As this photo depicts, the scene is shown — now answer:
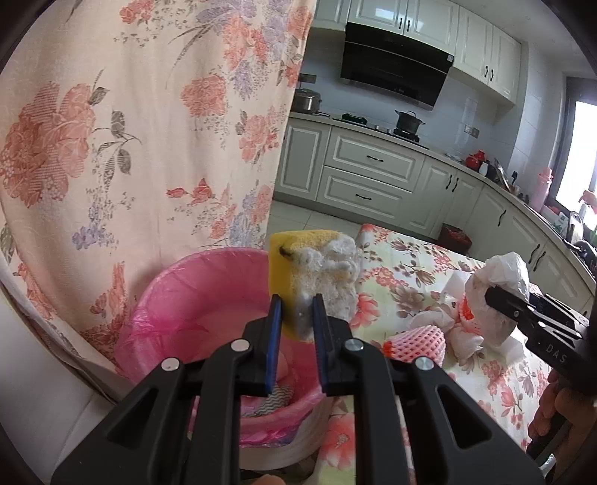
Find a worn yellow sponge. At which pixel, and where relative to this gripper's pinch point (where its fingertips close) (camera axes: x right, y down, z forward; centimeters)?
(313, 272), offset (0.9, -2.1, -1.2)

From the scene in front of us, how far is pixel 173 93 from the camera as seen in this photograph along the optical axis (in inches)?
8.29

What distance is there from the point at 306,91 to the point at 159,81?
5.679ft

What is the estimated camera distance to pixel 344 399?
0.762ft

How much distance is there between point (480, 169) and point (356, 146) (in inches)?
42.59

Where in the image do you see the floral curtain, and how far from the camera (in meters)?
(131, 131), 0.179 meters

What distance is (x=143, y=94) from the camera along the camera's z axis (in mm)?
170

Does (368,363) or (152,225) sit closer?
(368,363)

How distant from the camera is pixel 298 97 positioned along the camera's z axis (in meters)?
1.55

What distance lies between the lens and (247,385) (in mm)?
65

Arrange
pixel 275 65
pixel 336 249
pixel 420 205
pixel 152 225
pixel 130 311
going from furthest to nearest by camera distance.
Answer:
pixel 420 205 → pixel 275 65 → pixel 152 225 → pixel 130 311 → pixel 336 249

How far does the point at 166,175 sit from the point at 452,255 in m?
0.69

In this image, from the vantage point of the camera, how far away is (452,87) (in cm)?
140.5

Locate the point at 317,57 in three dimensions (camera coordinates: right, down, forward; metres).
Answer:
(0.191, -1.776, 1.627)

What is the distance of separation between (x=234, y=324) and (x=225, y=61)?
0.42 metres

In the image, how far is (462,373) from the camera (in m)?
0.26

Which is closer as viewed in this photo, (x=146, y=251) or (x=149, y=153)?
(x=149, y=153)

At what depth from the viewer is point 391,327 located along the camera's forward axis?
1.098 feet

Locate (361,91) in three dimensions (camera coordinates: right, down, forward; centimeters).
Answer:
(58.8, -140.9, 170.5)
